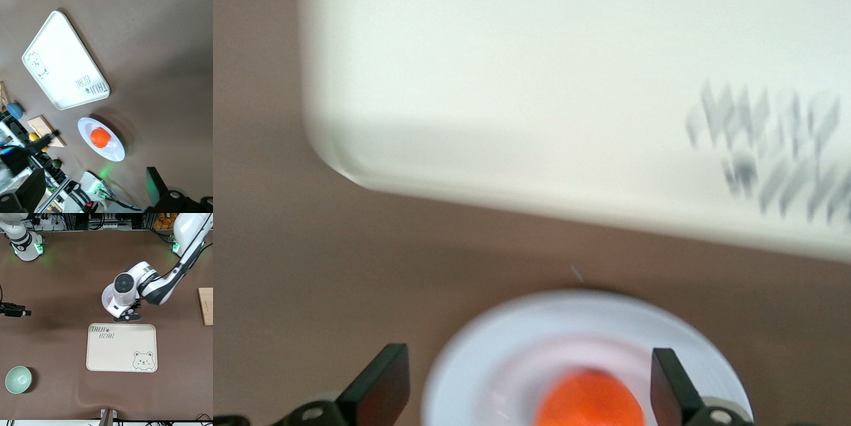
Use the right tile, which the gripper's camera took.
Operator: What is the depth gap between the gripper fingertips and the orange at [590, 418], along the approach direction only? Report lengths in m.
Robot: 0.079
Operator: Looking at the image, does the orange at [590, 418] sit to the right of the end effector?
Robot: yes
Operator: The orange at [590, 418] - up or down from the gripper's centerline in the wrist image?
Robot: down
